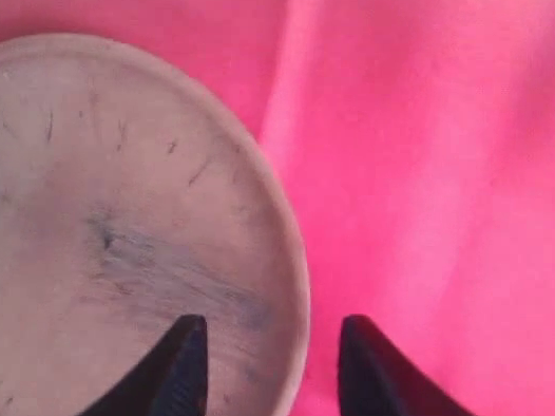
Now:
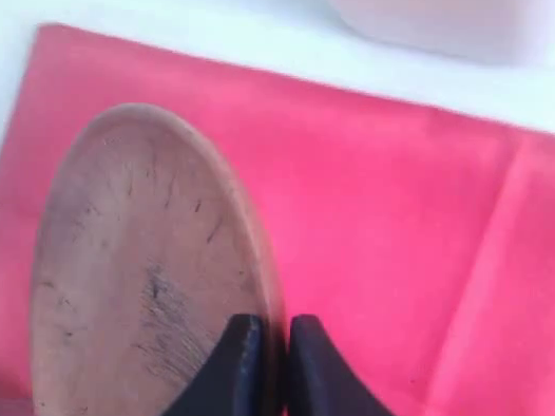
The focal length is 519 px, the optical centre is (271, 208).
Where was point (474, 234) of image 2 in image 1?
[249, 74]
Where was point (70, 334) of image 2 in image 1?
moved
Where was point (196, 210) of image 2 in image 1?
moved
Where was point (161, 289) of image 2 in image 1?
moved
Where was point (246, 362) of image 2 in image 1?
on the gripper
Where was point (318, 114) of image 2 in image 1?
out of view
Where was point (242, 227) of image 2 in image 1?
moved
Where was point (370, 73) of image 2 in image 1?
out of view
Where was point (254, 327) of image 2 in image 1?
on the gripper
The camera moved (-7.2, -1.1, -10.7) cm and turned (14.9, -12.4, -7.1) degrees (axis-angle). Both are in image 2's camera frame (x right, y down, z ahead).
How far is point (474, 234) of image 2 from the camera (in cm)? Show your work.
Match in image 1: (249, 74)
Lens distortion: small
Corrected for the turn = (249, 74) rotated by (-14.9, 12.4, 7.1) degrees = (370, 216)
Parallax in x = 370 - 474 = -104 px
Pixels from centre = 370 - 271 = 99 px
Depth = (focal length × move right - pixels from centre × move ahead) / parallax = (519 × (-7.2) - 99 × (-10.7)) / (-104) = (-3736.8 - (-1059.3)) / (-104) = -2677.5 / (-104) = 25.7 cm
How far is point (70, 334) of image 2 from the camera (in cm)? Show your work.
Match in image 1: it moved, so can't triangulate
Estimated depth ≈ 19.4 cm
